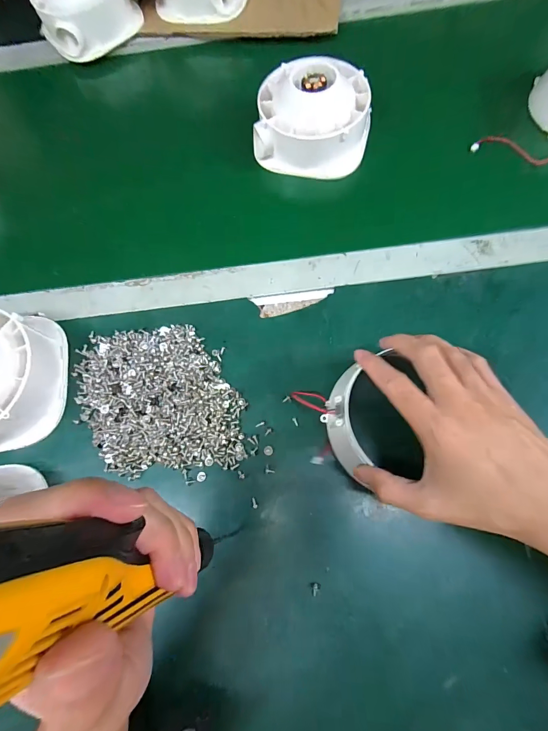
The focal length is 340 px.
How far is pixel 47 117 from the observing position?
1.726ft

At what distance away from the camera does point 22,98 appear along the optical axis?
502 millimetres

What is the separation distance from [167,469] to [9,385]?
15.9cm

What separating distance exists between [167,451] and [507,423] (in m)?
0.265

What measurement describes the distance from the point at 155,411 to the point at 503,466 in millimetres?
271

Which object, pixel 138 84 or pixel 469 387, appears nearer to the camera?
pixel 469 387

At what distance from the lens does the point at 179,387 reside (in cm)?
32.7

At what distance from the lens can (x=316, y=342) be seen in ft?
1.108

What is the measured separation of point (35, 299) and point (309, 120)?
1.191 ft

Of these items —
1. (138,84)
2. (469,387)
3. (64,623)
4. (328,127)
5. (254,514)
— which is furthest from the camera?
(138,84)

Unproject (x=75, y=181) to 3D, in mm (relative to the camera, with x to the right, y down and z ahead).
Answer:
(-347, -322, 588)

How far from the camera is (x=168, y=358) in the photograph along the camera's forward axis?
0.339 metres

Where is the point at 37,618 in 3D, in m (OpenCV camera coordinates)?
(-0.055, 0.059, 0.081)

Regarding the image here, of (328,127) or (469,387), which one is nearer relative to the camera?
(469,387)

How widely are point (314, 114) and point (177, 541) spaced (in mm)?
432

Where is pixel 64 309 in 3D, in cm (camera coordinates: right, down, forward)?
(-22.6, -6.0, 36.7)

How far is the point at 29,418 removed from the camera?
1.090 feet

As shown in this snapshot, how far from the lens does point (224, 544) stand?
0.290 meters

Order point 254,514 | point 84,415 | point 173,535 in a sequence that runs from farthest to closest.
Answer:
point 84,415, point 254,514, point 173,535

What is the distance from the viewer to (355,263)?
0.363 m

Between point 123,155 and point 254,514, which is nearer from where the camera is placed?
point 254,514

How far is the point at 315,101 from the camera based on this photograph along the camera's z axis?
374mm

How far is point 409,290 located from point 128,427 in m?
0.308
